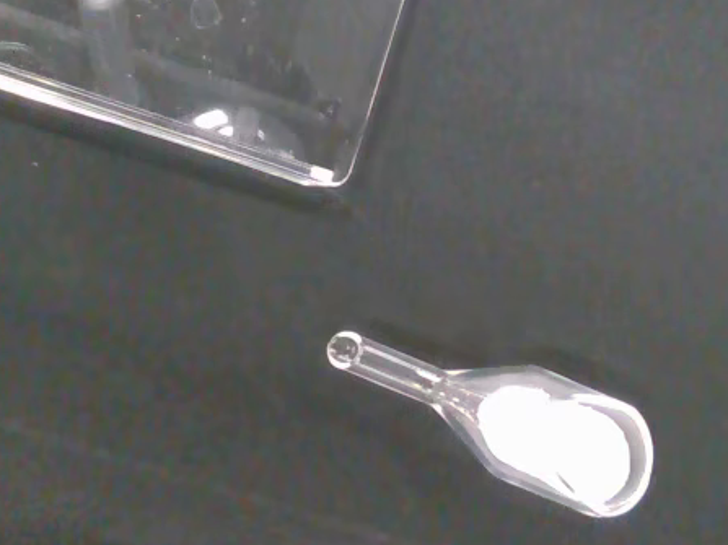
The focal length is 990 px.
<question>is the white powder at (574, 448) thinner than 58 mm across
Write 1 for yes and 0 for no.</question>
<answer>1</answer>
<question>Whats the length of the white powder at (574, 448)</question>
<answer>Approximately 51 mm.</answer>
